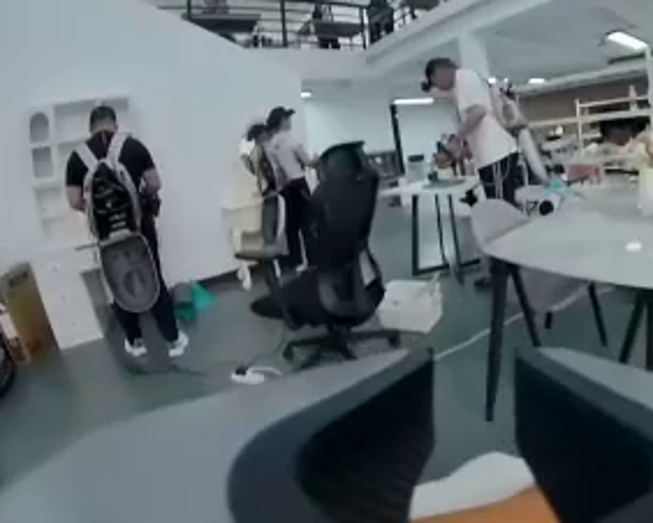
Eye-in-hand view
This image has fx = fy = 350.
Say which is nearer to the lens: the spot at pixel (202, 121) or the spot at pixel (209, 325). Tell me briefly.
The spot at pixel (209, 325) is nearer.
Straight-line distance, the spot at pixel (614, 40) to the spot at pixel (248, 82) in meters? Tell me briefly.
Just about 4.76 metres.
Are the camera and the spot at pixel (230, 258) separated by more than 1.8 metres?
Yes.
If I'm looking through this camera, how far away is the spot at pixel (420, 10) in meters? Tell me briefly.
Roughly 4.58 metres.
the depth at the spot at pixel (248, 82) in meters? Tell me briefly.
Maybe 3.68 metres.
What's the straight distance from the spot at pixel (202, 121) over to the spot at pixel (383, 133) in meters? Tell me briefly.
I'd say 4.87 metres.
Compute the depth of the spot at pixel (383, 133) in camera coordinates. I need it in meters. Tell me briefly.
About 7.44 metres from the camera.
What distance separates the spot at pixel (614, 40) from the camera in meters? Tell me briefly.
2.90 metres or so.
